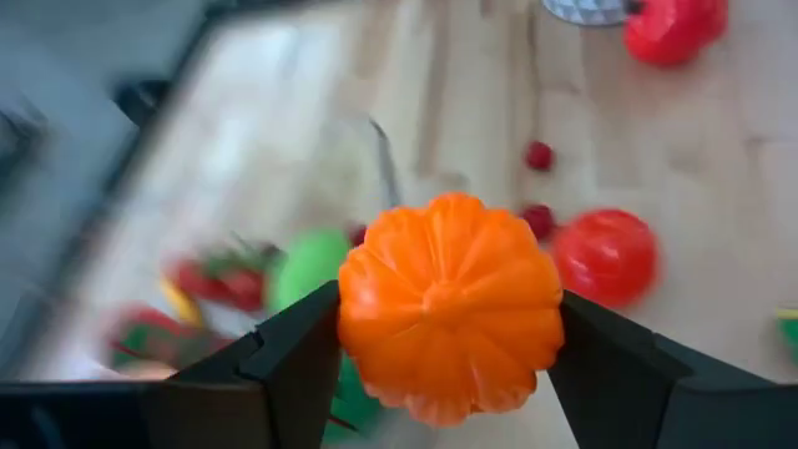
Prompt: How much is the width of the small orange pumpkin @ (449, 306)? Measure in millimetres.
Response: 49 millimetres

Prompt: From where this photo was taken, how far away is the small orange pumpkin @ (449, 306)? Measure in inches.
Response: 3 inches

